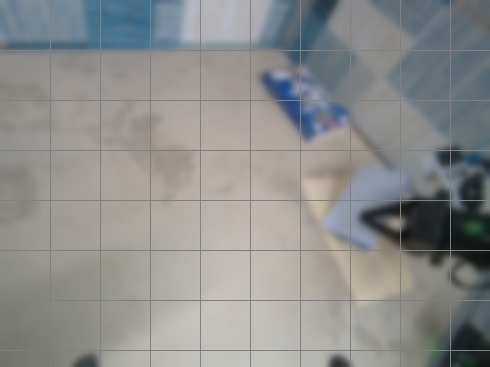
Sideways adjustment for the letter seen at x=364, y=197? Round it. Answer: 10 inches right or so.
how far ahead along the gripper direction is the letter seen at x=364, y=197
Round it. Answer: Approx. 12 inches.
